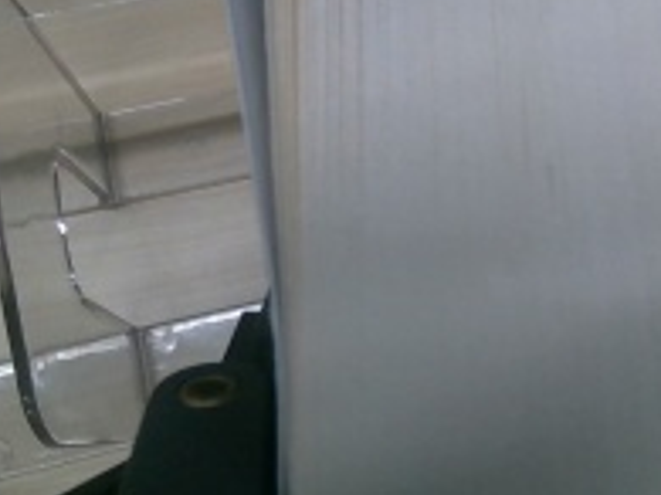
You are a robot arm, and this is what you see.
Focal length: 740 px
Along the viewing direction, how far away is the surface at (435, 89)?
It's roughly 7.1 centimeters from the lens.

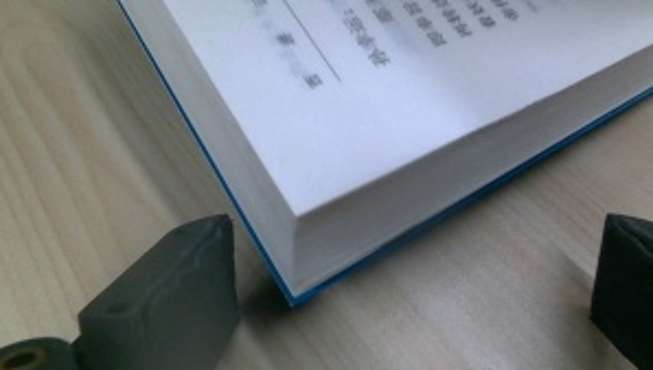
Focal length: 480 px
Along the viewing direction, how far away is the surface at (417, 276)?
It's roughly 10.7 centimeters from the lens.

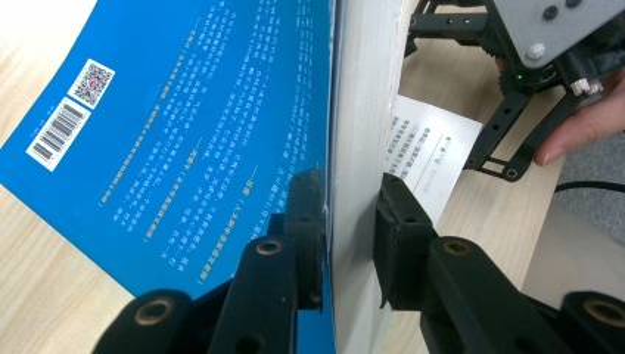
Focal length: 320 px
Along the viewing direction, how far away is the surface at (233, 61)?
It's roughly 23.5 centimeters from the lens.

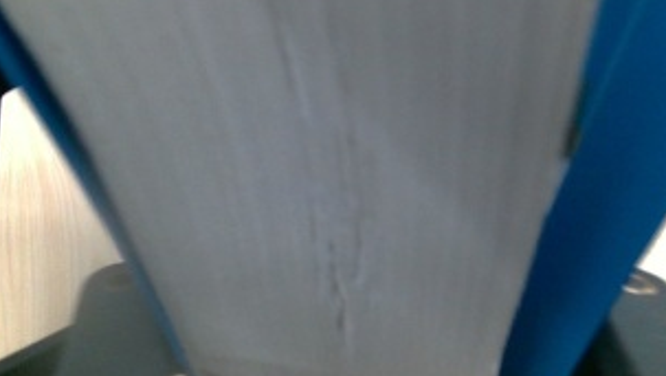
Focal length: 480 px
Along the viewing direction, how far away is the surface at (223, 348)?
It's roughly 6.7 centimeters from the lens.

